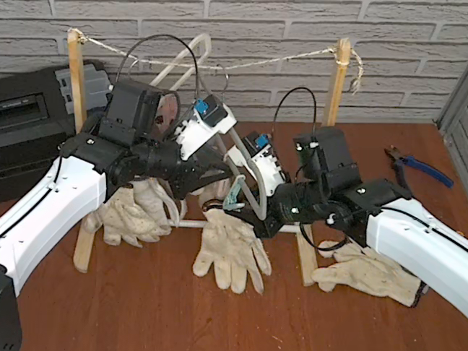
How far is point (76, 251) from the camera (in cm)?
99.3
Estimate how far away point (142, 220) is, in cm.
91.1
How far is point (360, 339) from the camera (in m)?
0.91
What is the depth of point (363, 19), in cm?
106.7
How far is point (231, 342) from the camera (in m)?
0.90
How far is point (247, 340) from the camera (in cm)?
90.1
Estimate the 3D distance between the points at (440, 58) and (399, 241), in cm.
73.0
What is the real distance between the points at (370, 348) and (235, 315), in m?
0.24
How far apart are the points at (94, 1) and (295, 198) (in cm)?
58.7
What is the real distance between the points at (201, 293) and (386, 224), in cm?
44.6
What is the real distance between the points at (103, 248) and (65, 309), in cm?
13.6
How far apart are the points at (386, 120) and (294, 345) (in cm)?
63.6
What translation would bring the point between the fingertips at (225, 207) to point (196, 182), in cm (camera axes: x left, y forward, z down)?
5.1, -8.5, -4.2
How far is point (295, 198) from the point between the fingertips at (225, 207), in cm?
14.3
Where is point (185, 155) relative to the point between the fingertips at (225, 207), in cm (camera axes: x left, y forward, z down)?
6.7, -11.0, -8.0
